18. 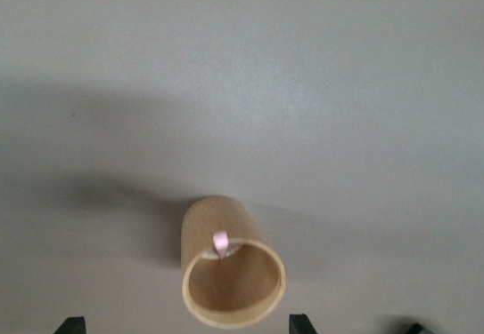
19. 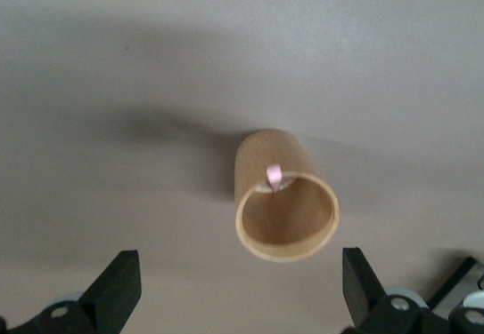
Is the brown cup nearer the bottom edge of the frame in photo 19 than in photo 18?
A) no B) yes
A
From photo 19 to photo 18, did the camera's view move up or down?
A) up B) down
A
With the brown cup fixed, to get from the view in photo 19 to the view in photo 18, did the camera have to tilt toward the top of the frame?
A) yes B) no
A
